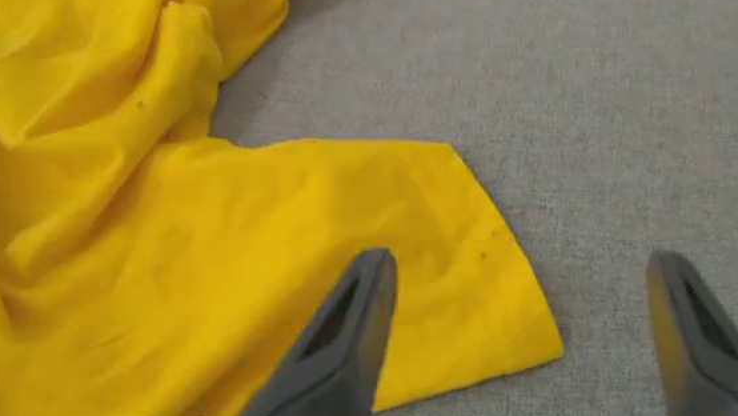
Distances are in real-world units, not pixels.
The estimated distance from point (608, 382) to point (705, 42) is 15.6 centimetres.
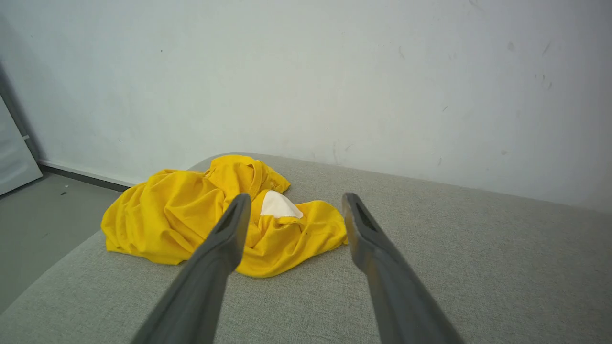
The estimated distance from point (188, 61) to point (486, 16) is 71.0 centimetres.
